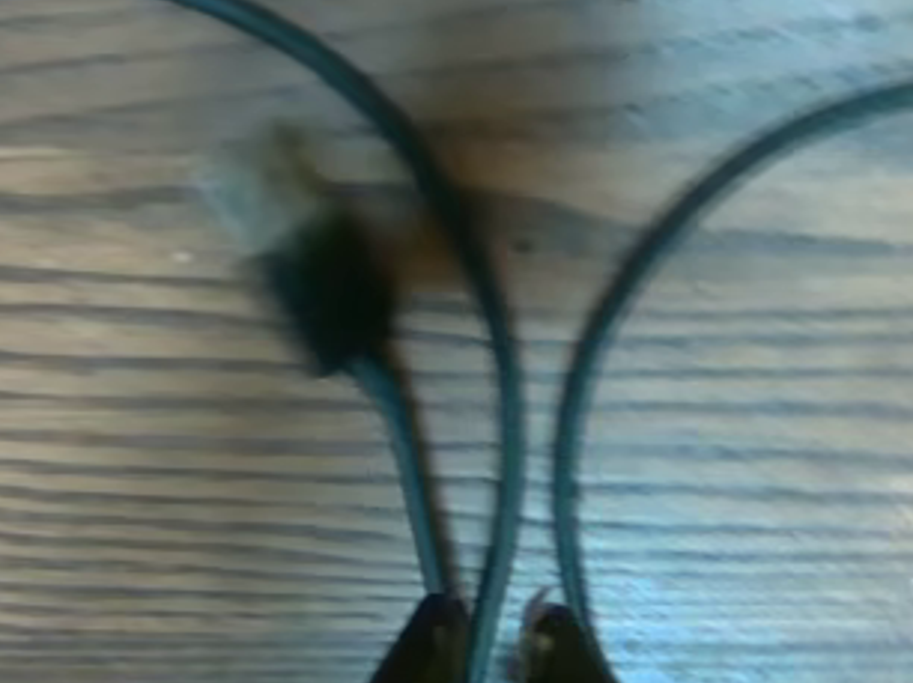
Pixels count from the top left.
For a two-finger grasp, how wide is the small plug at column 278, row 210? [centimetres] Probably around 1.5 centimetres.
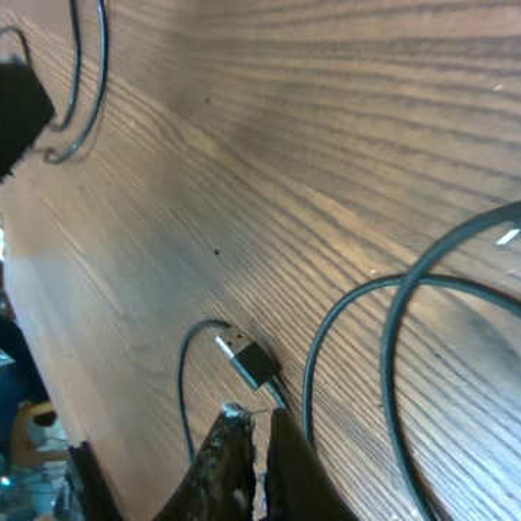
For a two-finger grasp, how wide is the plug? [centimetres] Probably around 1.6 centimetres.
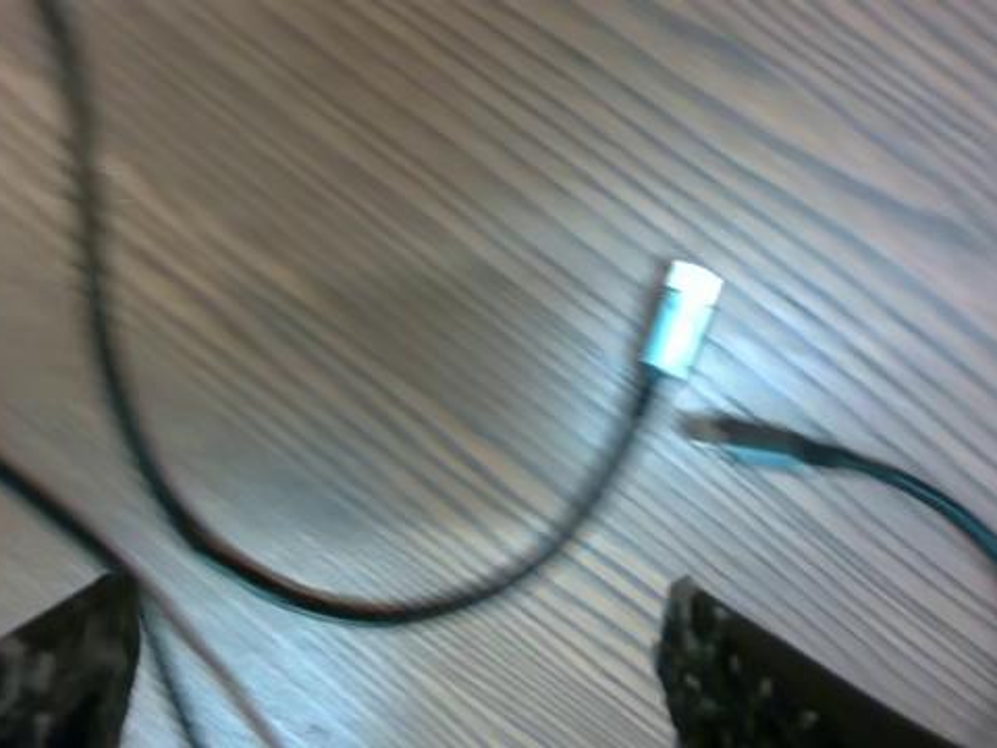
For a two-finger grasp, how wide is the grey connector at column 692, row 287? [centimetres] Probably around 1.4 centimetres.
